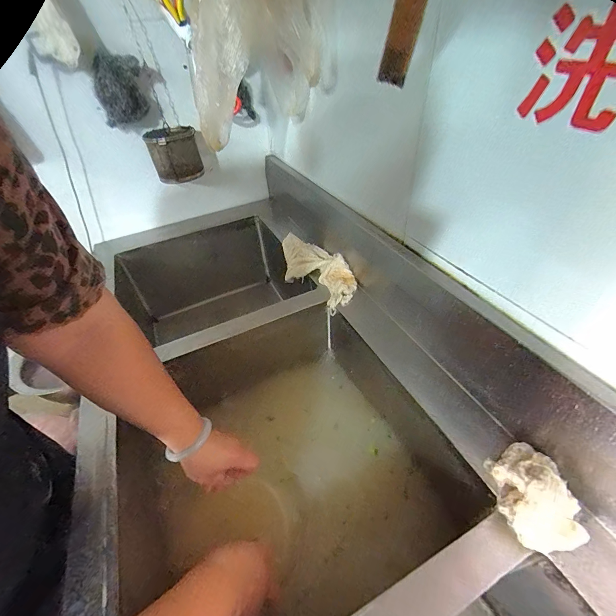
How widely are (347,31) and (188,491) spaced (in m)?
0.769

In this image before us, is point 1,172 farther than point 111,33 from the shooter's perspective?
No

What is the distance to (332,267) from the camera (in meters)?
0.639

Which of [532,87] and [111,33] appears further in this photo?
[111,33]

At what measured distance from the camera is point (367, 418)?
0.568 m

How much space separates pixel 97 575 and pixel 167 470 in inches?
8.13

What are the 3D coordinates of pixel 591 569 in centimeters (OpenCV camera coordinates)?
(27.5, 25.4, 30.2)

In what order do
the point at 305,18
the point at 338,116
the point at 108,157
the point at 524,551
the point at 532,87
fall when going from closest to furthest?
the point at 532,87
the point at 524,551
the point at 305,18
the point at 338,116
the point at 108,157

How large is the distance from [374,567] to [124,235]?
0.929m

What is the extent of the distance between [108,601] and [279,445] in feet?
1.017

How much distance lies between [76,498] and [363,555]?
373 mm

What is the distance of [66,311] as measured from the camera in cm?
30.4

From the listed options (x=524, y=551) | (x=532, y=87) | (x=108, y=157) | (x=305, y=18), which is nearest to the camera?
(x=532, y=87)

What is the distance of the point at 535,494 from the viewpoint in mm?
303

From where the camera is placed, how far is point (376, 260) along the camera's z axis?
0.572m

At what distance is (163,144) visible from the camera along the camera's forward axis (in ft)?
2.262

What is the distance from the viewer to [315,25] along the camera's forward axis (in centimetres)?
47.8

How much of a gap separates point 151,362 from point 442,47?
0.470m

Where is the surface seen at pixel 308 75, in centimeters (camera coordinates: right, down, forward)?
(0.1, -40.8, 53.7)

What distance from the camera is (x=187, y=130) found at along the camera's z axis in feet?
2.453

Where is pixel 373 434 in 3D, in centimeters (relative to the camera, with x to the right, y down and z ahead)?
(11.6, 22.3, 54.7)

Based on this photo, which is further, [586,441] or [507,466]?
[507,466]

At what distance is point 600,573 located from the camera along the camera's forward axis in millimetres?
302
